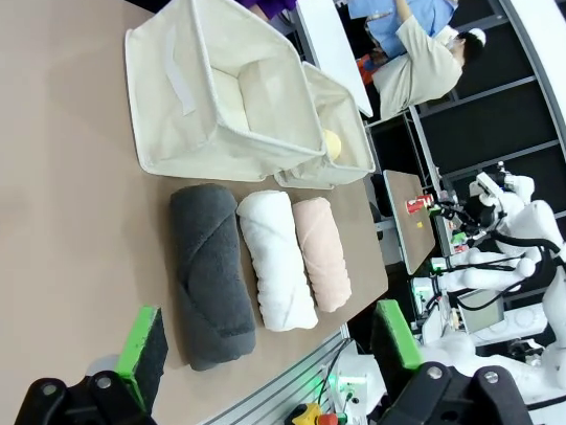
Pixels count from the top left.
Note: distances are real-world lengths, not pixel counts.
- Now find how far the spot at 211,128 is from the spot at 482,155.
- Approximately 382.4cm.
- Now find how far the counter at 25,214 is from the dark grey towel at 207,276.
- Approximately 20.6cm.
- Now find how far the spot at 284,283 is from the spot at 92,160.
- Approximately 30.7cm.
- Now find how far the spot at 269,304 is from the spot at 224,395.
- Approximately 14.7cm.
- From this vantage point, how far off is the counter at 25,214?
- About 29.6cm.
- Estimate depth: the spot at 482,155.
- Looks like 352.7cm.
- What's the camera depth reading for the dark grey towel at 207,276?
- It's 41.3cm away.
